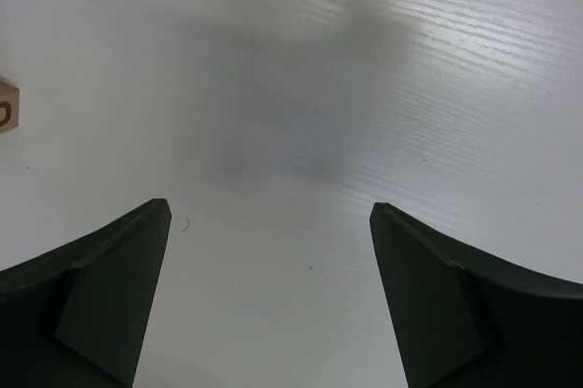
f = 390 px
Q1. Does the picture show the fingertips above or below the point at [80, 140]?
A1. Below

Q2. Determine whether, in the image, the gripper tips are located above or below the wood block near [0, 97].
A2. Below

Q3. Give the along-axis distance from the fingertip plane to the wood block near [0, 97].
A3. 11.0cm

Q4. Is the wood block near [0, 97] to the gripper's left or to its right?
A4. Left

